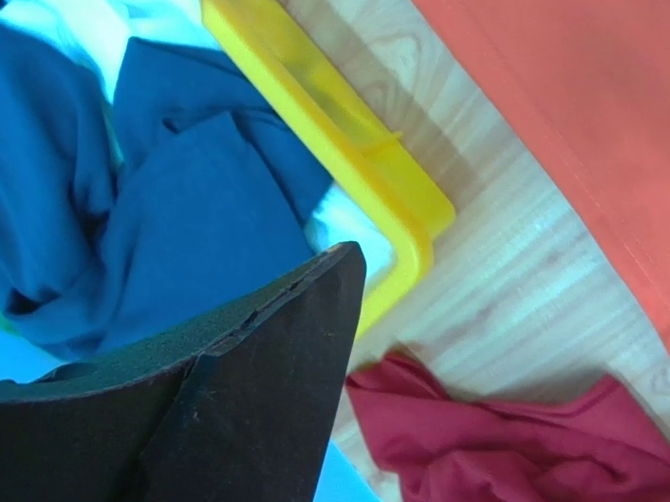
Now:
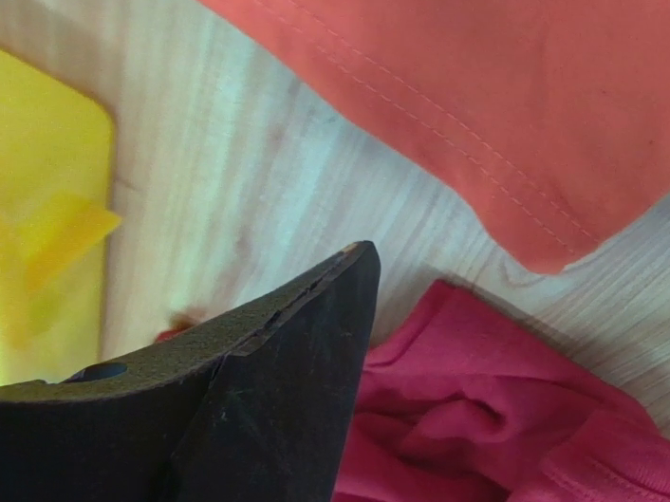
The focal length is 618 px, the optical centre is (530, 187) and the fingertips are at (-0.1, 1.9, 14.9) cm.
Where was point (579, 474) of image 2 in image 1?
out of view
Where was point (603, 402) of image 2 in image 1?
out of view
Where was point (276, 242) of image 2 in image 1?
[509, 318]
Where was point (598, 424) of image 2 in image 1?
out of view
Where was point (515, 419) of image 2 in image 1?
[637, 478]
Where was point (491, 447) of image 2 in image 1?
[598, 499]
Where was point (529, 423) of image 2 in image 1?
[646, 482]
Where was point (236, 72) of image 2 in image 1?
[550, 218]
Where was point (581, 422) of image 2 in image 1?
out of view
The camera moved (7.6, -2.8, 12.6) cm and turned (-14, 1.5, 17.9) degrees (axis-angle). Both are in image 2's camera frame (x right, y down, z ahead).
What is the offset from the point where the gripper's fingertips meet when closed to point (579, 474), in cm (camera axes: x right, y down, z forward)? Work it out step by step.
Match in image 1: out of view, so can't triangulate
Depth ~ 16.5 cm
Right of the camera = (x - centre x) * depth / focal length = (579 - 530) * 16.5 / 618 = 1.3 cm
Down from the camera = (y - centre y) * depth / focal length = (474 - 187) * 16.5 / 618 = 7.7 cm
From the fingertips = (right, down, depth) - fingertips = (1.3, 7.7, 16.5) - (-0.1, 1.9, 14.9) = (1.4, 5.8, 1.6) cm
Between the fingers? no
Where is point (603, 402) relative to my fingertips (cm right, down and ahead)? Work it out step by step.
Match in image 1: out of view, so can't triangulate
Depth ~ 19.3 cm
Right of the camera = (x - centre x) * depth / focal length = (603 - 530) * 19.3 / 618 = 2.3 cm
Down from the camera = (y - centre y) * depth / focal length = (402 - 187) * 19.3 / 618 = 6.7 cm
From the fingertips = (right, down, depth) - fingertips = (2.3, 6.7, 19.3) - (-0.1, 1.9, 14.9) = (2.4, 4.8, 4.4) cm
Between the fingers? no
